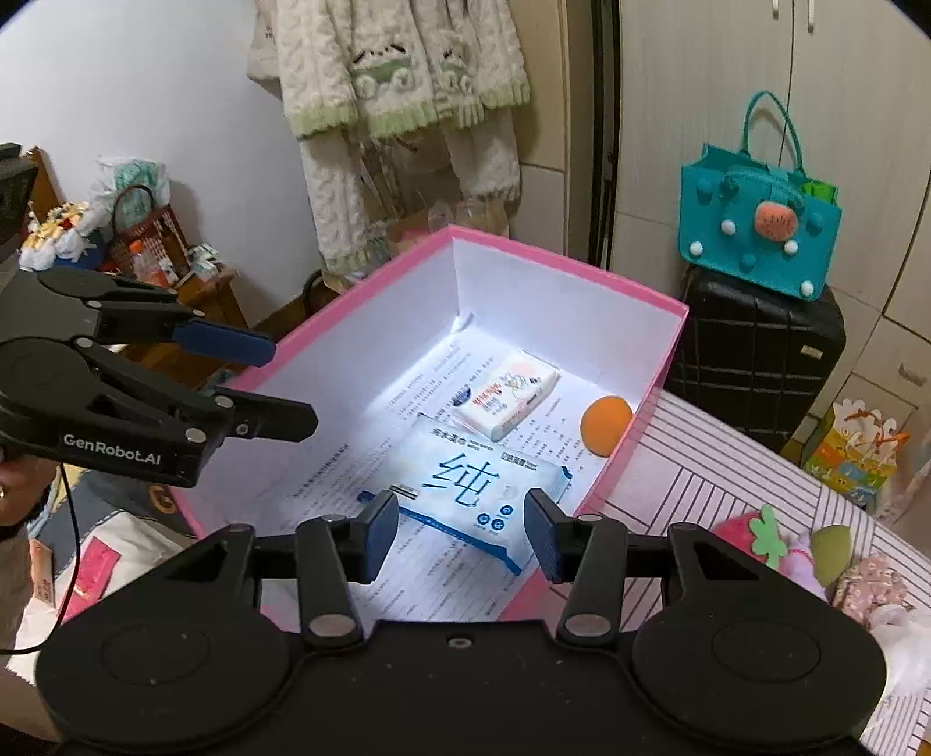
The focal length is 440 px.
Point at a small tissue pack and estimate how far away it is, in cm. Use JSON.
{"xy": [505, 402], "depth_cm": 32.3}
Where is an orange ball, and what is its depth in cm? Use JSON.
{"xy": [606, 432], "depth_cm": 29.3}
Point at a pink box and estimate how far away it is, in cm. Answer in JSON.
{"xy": [658, 373], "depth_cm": 21.8}
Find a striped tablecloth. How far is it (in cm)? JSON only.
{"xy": [734, 466], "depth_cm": 29.1}
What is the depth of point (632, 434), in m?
0.221
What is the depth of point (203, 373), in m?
0.957
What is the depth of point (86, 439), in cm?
9.0
